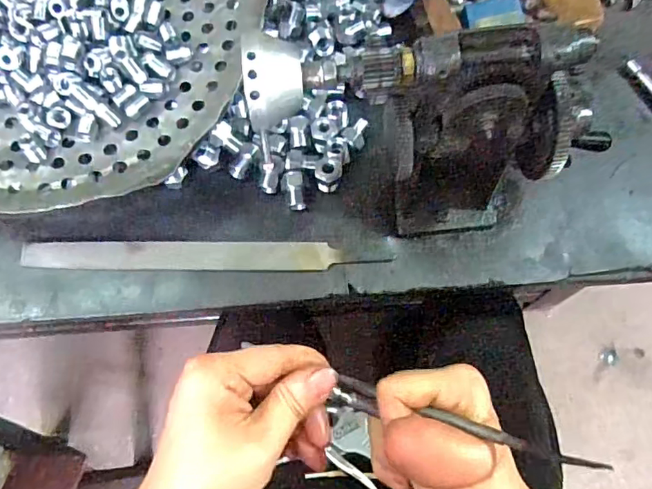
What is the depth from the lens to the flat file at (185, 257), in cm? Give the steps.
Edge pixels: (20, 253), (395, 257)
Physical size across the line of sight ≈ 30.6 cm
Size in the image = √((395 - 20)² + (257 - 253)²) = 375 px
Focal length ≈ 520 px
Distance = focal length · physical size / size in the image = 520 · 30.6 / 375 = 42.4 cm
